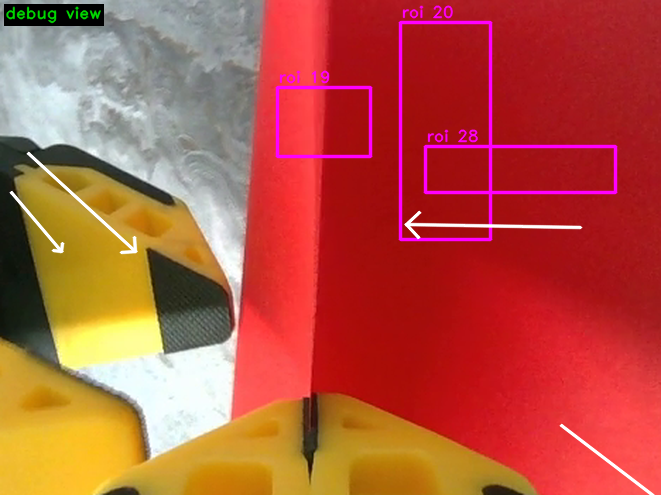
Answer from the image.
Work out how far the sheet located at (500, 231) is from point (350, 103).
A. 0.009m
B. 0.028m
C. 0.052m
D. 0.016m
C. 0.052m
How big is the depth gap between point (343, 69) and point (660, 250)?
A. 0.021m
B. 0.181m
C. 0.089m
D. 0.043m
D. 0.043m
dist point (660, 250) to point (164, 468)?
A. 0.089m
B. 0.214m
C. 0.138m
A. 0.089m
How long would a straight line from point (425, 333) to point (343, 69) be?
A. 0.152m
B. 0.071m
B. 0.071m
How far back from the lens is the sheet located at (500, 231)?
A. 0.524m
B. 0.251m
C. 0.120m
C. 0.120m
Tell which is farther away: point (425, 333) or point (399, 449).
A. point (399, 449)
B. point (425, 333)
B. point (425, 333)
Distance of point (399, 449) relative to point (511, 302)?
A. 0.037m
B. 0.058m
B. 0.058m
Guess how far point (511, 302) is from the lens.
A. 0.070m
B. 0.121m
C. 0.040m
B. 0.121m
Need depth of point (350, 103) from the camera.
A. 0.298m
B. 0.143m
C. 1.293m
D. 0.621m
B. 0.143m
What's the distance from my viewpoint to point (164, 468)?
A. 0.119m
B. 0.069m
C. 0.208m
B. 0.069m
